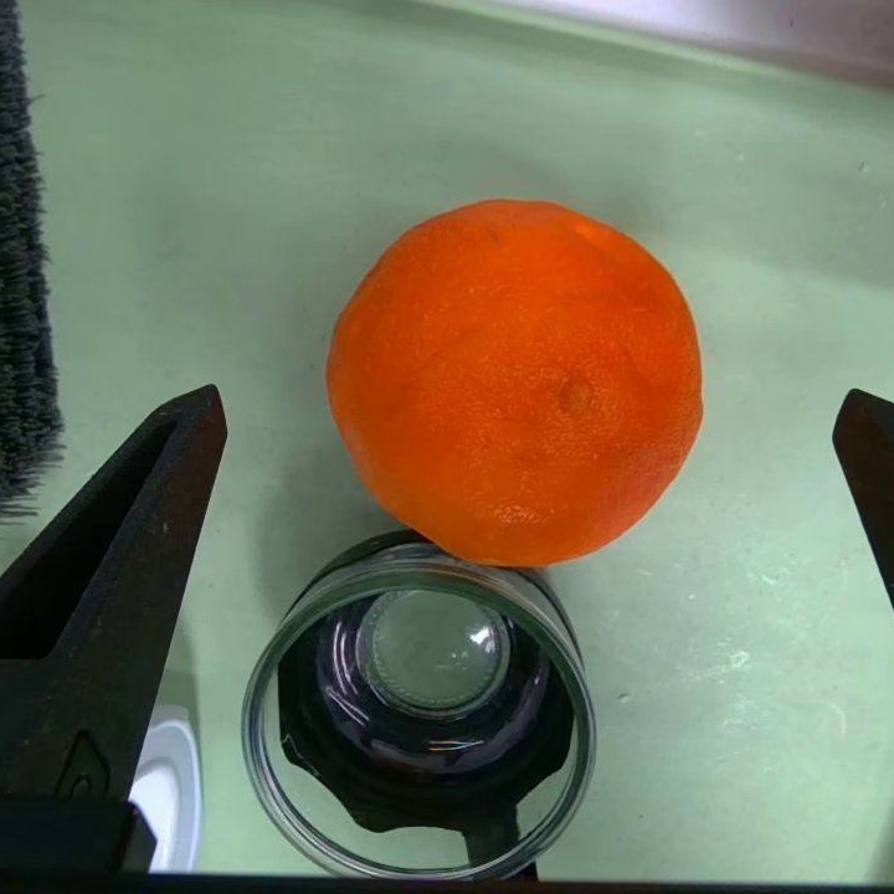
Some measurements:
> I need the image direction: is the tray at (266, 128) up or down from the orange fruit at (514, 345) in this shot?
Up.
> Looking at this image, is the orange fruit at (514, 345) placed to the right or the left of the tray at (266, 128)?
Right.
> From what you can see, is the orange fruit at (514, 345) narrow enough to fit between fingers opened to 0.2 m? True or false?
True.
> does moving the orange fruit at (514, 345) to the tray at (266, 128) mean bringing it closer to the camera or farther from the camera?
Farther.
